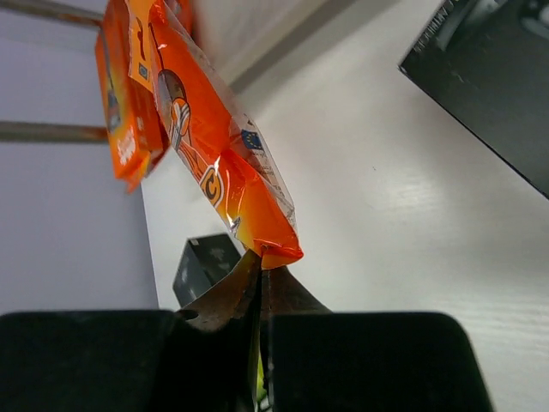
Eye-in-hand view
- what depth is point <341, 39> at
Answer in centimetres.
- 26.7 centimetres
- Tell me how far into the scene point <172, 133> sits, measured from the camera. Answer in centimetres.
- 15.8 centimetres
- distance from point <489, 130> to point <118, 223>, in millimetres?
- 680 millimetres
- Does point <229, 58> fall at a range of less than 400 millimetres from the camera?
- yes
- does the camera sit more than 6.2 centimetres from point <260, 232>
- yes
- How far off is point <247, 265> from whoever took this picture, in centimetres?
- 11.4 centimetres
